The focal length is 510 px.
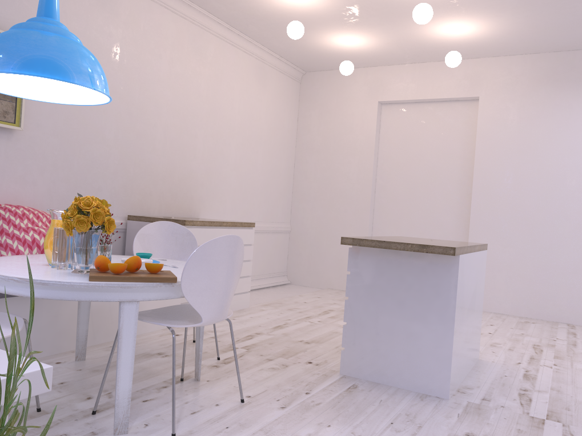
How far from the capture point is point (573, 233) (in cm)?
539

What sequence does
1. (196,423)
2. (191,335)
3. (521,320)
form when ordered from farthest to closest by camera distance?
(521,320) → (191,335) → (196,423)

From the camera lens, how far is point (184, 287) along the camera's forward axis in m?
2.15

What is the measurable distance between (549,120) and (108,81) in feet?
14.9

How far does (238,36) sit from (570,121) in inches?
147

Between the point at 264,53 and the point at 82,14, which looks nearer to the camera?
the point at 82,14

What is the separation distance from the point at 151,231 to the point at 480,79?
434 cm

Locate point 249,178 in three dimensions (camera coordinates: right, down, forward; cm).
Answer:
(-50, -48, 610)

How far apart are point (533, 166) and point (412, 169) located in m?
1.40

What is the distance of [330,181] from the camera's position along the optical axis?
6786mm

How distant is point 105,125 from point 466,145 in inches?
161

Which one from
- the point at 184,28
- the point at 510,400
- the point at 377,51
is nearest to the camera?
the point at 510,400

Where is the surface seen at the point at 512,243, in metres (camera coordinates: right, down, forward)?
(2.48, 0.29, 5.68)

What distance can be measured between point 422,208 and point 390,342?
363cm

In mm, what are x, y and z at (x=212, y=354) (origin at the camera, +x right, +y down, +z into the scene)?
(-513, 894, 3323)

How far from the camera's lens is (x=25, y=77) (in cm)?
238

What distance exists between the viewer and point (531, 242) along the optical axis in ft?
18.3

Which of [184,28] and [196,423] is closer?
[196,423]

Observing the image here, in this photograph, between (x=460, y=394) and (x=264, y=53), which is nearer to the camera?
(x=460, y=394)

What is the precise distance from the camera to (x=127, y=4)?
4315 millimetres

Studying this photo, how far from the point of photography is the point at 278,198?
674 cm

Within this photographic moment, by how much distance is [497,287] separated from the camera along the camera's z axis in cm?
574

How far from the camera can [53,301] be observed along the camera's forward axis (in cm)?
304
